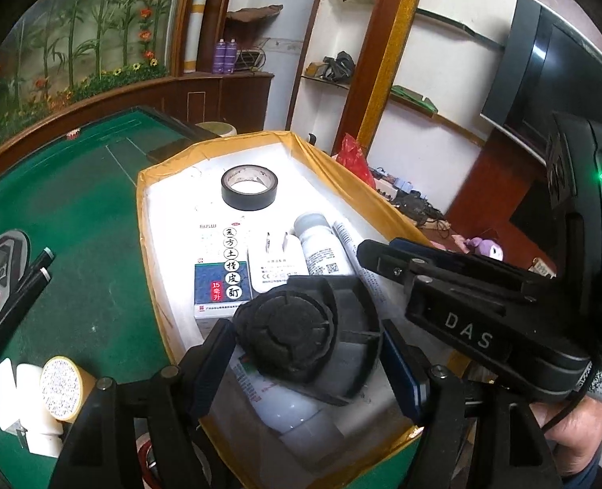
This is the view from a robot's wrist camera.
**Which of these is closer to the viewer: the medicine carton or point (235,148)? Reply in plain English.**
It looks like the medicine carton is nearer.

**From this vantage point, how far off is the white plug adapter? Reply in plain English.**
It's roughly 16.4 centimeters from the lens.

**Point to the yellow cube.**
This photo doesn't show any yellow cube.

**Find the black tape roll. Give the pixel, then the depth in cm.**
(249,186), 24.4 centimeters

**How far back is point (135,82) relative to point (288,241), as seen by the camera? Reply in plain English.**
Roughly 65.4 centimeters farther from the camera.

